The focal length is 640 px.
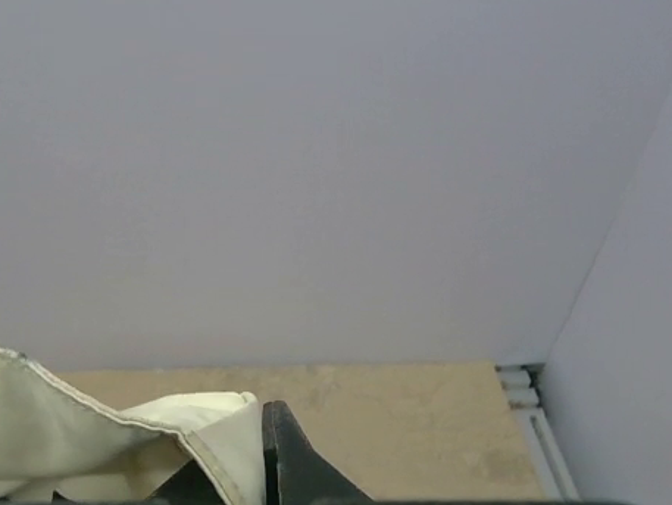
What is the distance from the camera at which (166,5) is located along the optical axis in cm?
49.2

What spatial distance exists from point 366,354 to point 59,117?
0.420 m

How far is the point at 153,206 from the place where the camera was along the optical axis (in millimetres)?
592

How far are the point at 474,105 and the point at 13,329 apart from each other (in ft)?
1.699

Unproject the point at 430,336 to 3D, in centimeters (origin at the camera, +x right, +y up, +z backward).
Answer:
(10.5, -9.7, -74.3)

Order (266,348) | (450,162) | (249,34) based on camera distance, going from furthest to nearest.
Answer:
(266,348) > (450,162) > (249,34)

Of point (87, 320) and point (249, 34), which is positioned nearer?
point (249, 34)

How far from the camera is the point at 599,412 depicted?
68.1cm

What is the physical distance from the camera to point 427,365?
778 mm

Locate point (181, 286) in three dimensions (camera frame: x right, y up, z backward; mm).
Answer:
(-162, -35, -654)

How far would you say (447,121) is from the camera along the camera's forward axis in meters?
0.586

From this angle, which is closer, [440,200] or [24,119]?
[24,119]

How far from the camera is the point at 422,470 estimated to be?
0.695m

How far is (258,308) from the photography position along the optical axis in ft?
2.245

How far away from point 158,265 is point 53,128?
0.169m

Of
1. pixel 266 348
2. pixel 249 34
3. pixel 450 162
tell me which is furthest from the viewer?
pixel 266 348

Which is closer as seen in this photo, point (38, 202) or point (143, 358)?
point (38, 202)

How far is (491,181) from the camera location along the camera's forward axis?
0.630m

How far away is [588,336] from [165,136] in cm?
48.3

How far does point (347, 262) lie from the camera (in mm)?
663

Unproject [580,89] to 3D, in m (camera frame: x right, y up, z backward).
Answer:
(0.208, 0.140, -0.586)

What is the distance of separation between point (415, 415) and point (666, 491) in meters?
0.266

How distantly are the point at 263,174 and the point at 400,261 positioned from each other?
17.6 centimetres
